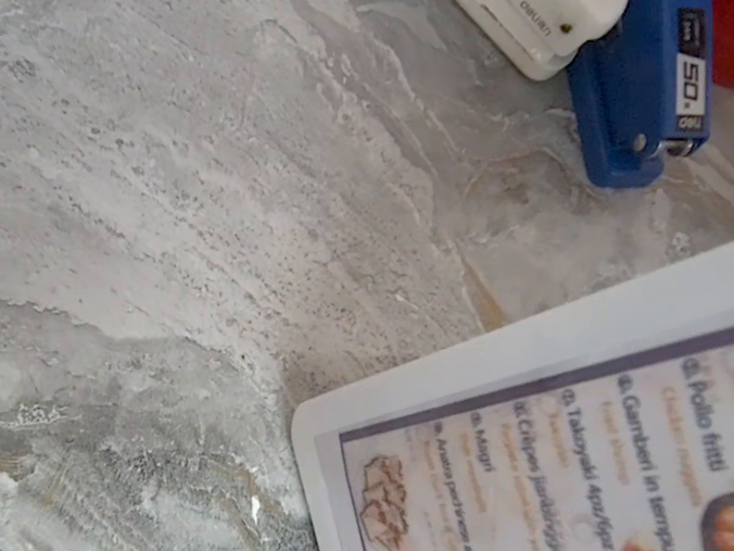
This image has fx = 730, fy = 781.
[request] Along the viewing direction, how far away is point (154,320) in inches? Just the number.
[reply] 9
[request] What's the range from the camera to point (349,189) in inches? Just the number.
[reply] 10
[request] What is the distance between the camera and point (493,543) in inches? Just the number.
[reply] 7
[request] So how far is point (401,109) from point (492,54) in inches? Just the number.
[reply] 2
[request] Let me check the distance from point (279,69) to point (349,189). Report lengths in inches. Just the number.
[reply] 2
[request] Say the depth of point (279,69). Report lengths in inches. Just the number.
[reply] 11
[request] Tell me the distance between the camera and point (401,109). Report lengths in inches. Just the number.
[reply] 11
